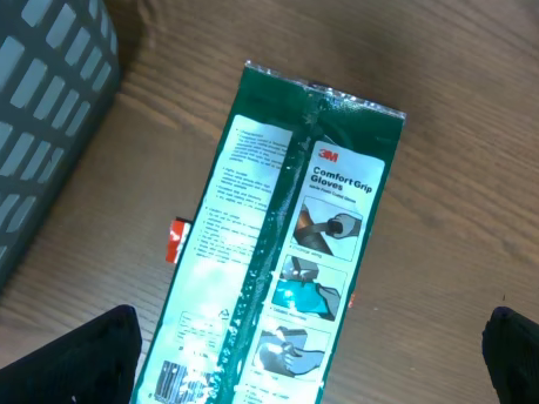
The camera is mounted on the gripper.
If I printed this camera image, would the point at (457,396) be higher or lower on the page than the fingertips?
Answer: lower
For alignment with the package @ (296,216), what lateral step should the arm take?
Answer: 1.0 cm left
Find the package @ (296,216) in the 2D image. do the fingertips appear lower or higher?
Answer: lower
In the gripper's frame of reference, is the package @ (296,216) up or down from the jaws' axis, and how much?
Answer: 7.5 cm down
